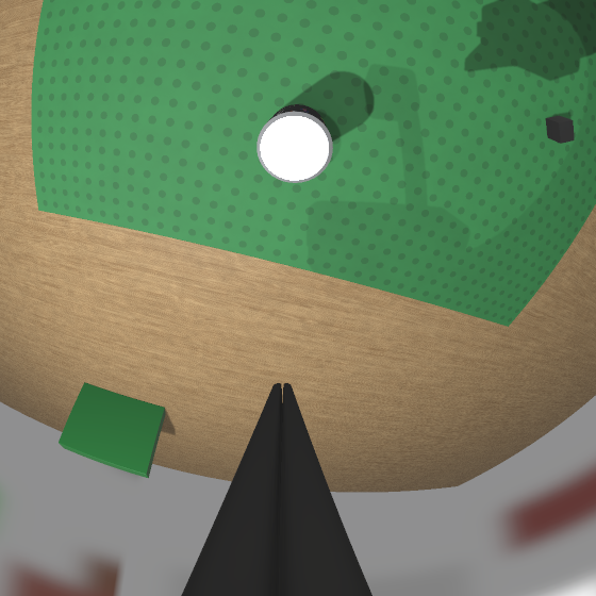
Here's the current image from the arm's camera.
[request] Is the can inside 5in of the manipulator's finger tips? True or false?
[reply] False.
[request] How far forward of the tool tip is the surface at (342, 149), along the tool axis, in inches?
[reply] Roughly 13.5in.
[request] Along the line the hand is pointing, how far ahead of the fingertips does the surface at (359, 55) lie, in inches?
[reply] Roughly 13.4in.
